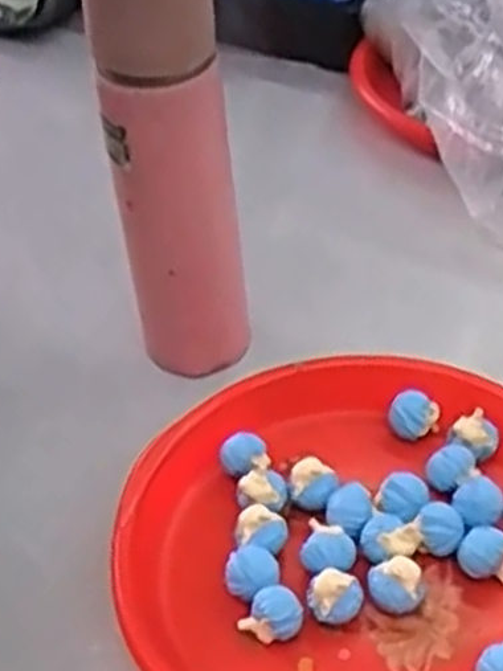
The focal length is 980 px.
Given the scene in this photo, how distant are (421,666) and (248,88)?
0.562m

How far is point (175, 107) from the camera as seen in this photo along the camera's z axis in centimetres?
51.6

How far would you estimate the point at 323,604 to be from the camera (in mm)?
468

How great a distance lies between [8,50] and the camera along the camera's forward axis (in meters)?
0.986

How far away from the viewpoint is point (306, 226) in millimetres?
776

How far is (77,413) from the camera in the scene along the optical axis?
0.616m

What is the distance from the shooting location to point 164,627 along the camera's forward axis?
473mm

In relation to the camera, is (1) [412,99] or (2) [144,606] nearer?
(2) [144,606]

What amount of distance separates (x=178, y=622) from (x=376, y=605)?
100mm

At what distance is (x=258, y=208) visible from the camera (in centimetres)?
78.8

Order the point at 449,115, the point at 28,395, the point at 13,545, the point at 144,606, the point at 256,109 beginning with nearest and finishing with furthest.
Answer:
1. the point at 144,606
2. the point at 13,545
3. the point at 28,395
4. the point at 449,115
5. the point at 256,109

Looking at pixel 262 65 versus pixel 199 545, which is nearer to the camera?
pixel 199 545

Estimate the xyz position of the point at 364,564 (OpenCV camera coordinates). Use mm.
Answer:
(58, 118, 496)

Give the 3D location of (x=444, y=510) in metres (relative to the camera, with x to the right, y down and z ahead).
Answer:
(0.101, 0.091, 0.505)

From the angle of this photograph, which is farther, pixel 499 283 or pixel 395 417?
pixel 499 283

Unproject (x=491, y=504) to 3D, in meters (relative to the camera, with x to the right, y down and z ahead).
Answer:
(0.127, 0.089, 0.511)

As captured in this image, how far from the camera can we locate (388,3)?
0.825 m

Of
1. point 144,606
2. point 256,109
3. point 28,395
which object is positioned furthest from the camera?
point 256,109

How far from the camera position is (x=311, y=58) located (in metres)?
0.900

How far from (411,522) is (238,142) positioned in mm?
422

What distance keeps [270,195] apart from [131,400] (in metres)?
0.249

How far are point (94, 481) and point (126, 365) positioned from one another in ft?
0.290

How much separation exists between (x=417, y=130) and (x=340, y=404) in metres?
0.307
